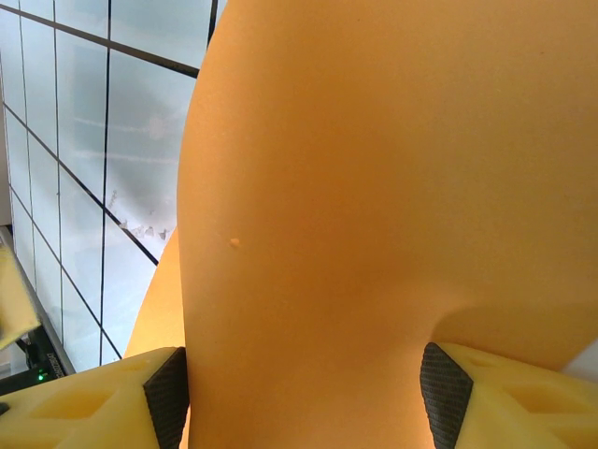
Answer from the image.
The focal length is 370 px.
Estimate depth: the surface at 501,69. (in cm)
7.6 cm, roughly.

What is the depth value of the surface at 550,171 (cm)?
Depth: 7.3 cm.

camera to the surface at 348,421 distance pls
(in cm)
Estimated at 10.0 cm.

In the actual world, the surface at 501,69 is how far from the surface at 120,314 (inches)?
approx 10.1 in

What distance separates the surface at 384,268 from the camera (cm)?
It's 9.4 cm away.

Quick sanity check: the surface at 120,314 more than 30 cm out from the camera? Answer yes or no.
No

